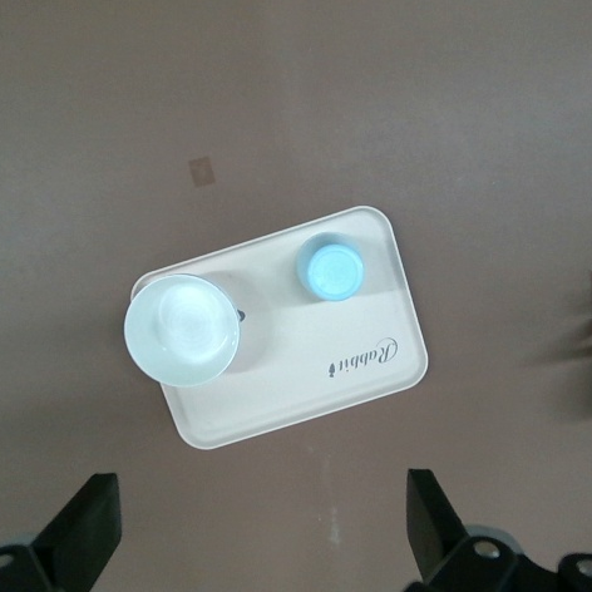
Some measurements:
Left or right: where is the tray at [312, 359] relative to the jaws? Format: JSON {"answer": "right"}
Quick one: is the light blue cup at [330, 265] leftward of the tool tip? Format: JSON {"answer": false}
In gripper-forward terms, how far away is the light blue cup at [330, 265] from the tips? (in centimetres) Format: JSON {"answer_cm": 31.7}
What forward distance along the tool axis separates the fingertips from the tray? (in centimetres) Format: JSON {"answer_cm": 40.6}
up/down in my cam frame to face the light blue cup at [330, 265]
Format: JSON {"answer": "up"}
